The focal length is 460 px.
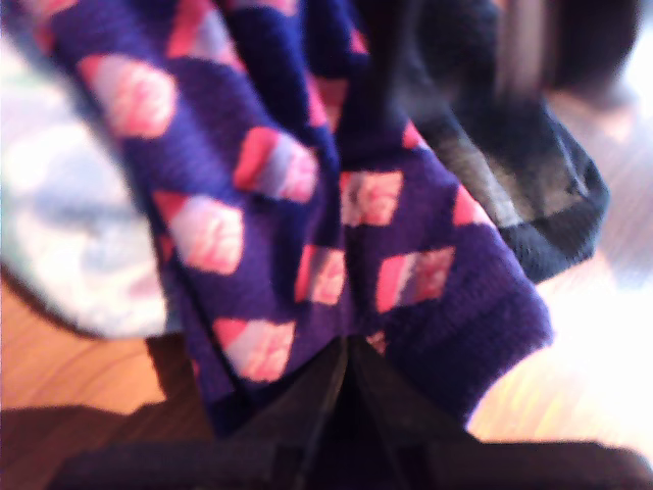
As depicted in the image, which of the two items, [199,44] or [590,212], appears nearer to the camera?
[199,44]

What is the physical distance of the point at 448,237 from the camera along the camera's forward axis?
4.87 inches

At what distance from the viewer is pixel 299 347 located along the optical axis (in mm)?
114

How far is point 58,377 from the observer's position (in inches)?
4.37

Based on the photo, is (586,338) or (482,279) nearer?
(482,279)

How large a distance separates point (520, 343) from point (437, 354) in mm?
21

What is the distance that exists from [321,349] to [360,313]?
15mm

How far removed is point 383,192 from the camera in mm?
126

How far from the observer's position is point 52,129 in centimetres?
10.3

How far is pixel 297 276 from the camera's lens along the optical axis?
117 millimetres

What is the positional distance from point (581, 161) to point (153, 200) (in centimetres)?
15.1

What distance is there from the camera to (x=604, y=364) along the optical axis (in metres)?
0.21

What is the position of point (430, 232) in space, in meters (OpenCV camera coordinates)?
(0.025, -0.006, 0.124)

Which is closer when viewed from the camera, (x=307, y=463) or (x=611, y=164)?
(x=307, y=463)

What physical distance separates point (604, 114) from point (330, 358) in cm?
18.2

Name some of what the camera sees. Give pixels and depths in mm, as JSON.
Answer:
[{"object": "navy-purple sock", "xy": [307, 204], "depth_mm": 118}]

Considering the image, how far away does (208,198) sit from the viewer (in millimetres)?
107

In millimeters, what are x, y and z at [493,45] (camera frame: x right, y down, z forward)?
(50, -67, 149)
